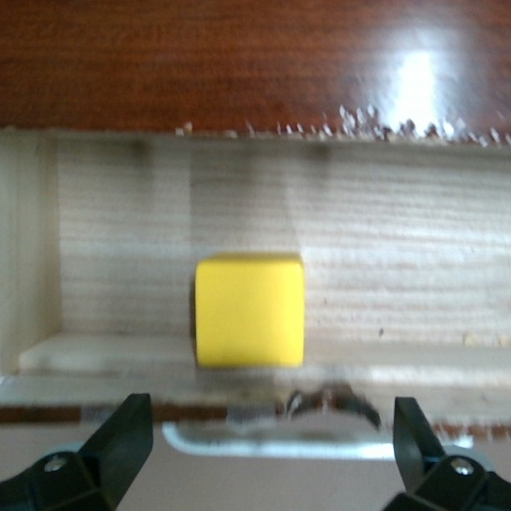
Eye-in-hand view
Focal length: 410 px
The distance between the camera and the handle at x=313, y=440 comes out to 0.22 m.
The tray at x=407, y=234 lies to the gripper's right.
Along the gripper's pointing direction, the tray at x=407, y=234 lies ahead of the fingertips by 0.08 m.
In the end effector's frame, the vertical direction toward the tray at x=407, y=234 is up.
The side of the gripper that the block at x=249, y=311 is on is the left.
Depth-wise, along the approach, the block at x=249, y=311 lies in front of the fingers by 0.03 m.
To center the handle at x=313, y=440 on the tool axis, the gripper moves 0.02 m right and 0.04 m down.
